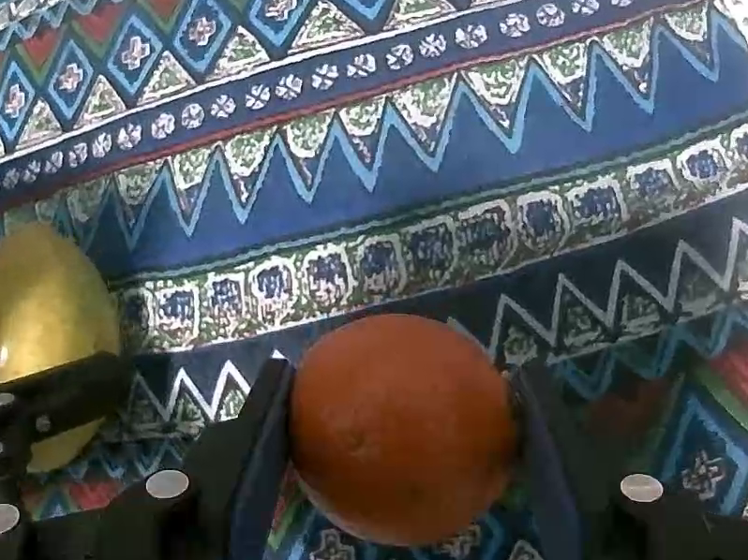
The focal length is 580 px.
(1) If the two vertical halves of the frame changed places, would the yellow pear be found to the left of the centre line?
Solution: no
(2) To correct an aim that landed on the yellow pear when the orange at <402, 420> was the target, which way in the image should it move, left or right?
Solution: right
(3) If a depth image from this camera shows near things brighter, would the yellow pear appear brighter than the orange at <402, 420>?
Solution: no
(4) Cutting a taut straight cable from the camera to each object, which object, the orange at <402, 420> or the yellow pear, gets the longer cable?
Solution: the yellow pear
